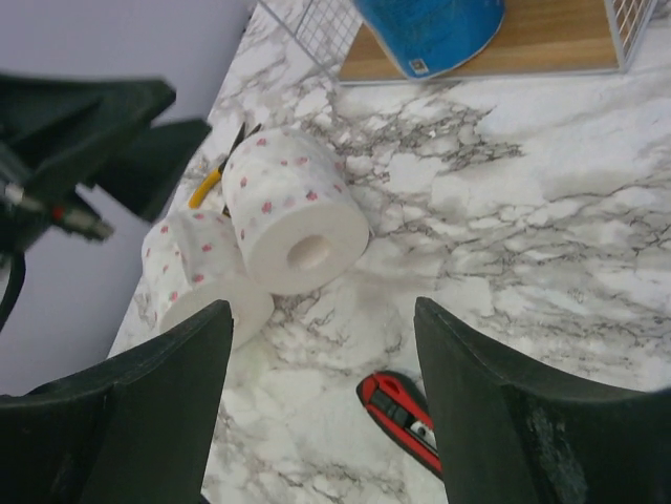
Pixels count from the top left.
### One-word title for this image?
Countertop

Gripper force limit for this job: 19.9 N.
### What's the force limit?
19.9 N

### Taking point (135, 150) as the reference, how far behind it is point (235, 124) in depth? (Unit: inches) A rough figure will do. Spell it out.
fourteen inches

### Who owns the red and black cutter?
Can't tell from the photo

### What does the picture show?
Dark gripper fingers reach over a white marble-patterned surface holding two white paper rolls, a red and black cutter, a yellow-handled tool and a blue object on a wooden-based rack.

